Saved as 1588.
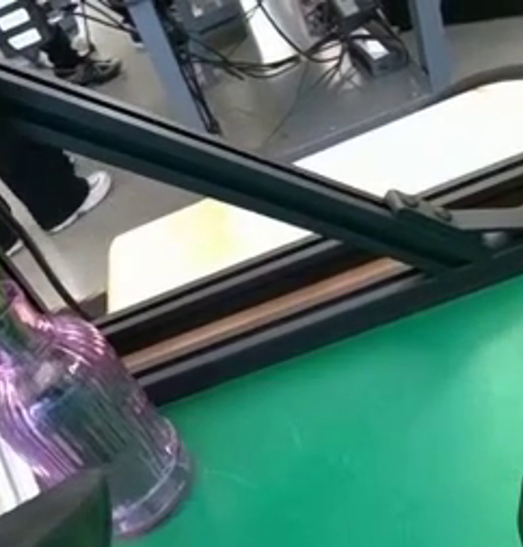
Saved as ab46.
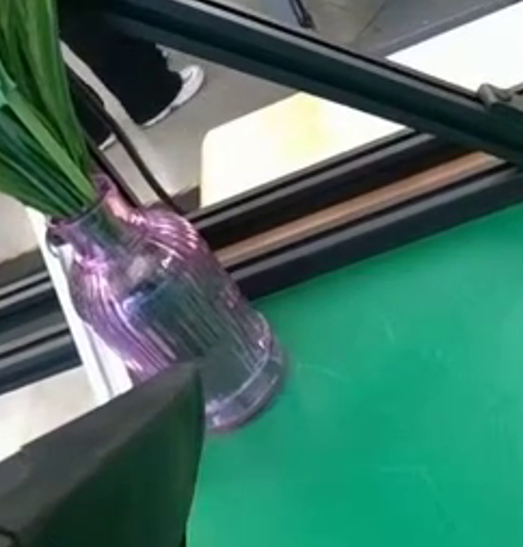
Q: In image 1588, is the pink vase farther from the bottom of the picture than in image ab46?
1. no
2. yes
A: 1
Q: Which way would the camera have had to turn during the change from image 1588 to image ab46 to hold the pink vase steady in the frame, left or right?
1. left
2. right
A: 2
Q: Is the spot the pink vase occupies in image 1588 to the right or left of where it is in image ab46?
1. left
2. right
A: 1
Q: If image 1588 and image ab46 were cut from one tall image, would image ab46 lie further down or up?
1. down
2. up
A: 1
